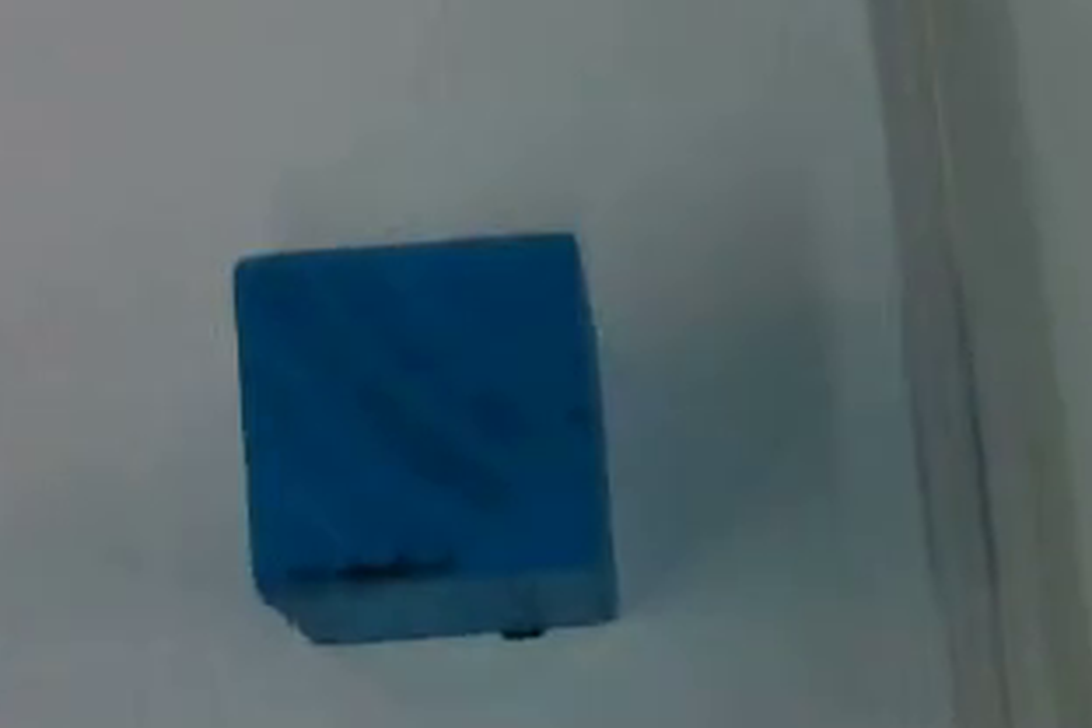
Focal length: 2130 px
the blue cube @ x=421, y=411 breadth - 5.1 centimetres.
